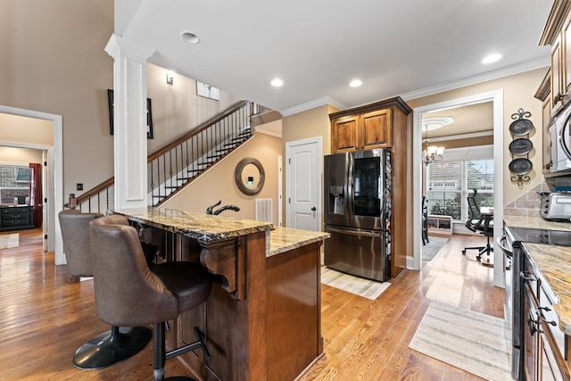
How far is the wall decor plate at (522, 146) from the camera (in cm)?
279.9
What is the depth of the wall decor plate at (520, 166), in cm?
280.9
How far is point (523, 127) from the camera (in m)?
2.797
